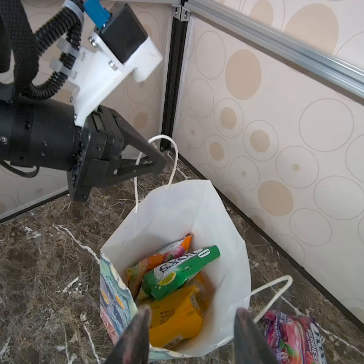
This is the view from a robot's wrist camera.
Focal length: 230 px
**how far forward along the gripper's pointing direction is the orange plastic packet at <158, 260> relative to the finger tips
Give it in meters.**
0.262 m

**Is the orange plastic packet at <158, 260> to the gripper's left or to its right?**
Left

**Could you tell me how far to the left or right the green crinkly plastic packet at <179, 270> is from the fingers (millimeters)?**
Left: 15 mm

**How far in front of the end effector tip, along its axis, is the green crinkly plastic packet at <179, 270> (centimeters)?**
21.5 cm

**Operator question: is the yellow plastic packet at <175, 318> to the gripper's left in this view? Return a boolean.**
True

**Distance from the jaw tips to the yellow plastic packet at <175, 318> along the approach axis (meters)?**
0.171 m

